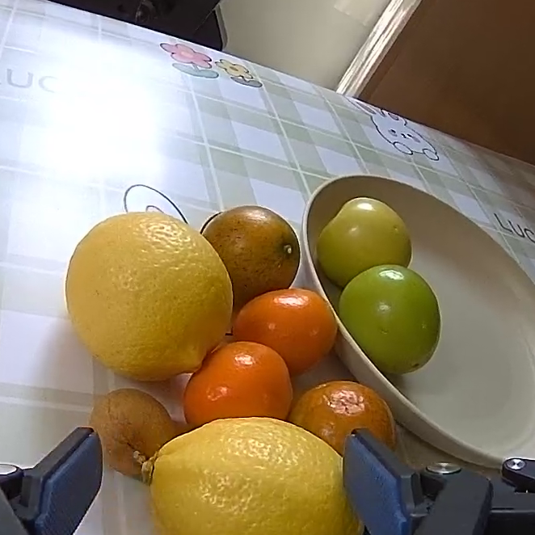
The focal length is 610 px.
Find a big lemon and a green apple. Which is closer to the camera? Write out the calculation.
Big lemon: pixel (149, 290), depth ≈ 18.5 cm
Green apple: pixel (386, 305), depth ≈ 24.4 cm
Comparison: 18.5 < 24.4
Closer: big lemon
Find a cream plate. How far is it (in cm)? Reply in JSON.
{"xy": [499, 393], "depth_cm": 29.9}
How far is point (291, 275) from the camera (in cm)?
24.6
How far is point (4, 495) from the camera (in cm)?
9.1
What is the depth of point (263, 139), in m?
0.38
